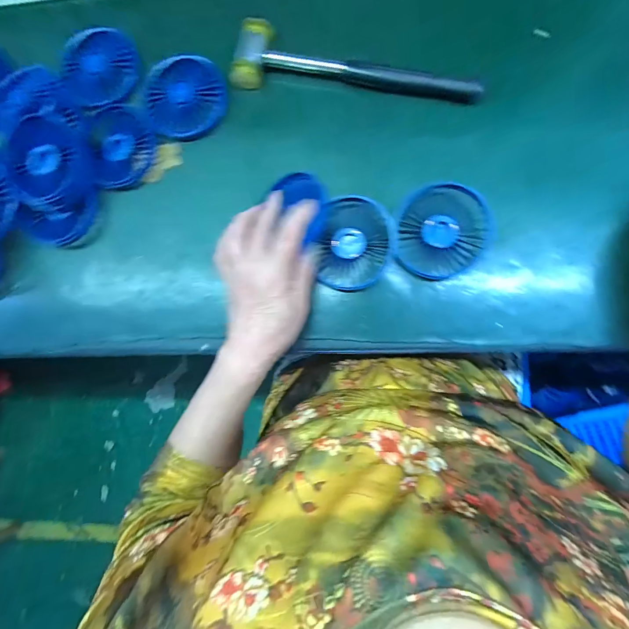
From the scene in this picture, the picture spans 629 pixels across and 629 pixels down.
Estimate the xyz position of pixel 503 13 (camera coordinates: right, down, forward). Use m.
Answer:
(0.181, -0.288, 0.318)

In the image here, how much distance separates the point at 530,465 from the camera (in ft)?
0.69

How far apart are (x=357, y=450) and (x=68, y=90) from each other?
0.47 metres

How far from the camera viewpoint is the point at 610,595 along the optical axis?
15.2 centimetres

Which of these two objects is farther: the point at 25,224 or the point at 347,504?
the point at 25,224

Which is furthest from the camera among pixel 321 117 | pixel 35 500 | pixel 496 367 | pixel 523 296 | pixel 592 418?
pixel 35 500

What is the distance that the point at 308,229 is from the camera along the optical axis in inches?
11.29

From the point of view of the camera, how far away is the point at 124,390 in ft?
3.61

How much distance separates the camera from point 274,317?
290 millimetres

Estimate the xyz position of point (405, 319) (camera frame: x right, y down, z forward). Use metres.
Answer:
(0.093, 0.006, 0.338)

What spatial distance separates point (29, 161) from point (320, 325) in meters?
0.35

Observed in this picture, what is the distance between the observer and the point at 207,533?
8.51 inches

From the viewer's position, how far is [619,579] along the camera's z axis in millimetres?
161

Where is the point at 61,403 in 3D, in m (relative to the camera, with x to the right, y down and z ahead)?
(-0.810, 0.285, 1.066)

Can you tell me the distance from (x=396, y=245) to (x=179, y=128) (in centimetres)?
26.0

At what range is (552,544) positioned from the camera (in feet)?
0.55

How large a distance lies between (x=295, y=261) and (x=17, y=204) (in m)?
0.31

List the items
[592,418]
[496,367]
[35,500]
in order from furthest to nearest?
[35,500]
[592,418]
[496,367]

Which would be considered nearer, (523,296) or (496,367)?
(523,296)

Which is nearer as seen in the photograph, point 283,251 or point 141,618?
point 141,618

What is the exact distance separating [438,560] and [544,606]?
44mm

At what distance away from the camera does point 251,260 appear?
29.5cm

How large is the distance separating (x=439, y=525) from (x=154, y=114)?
437 mm
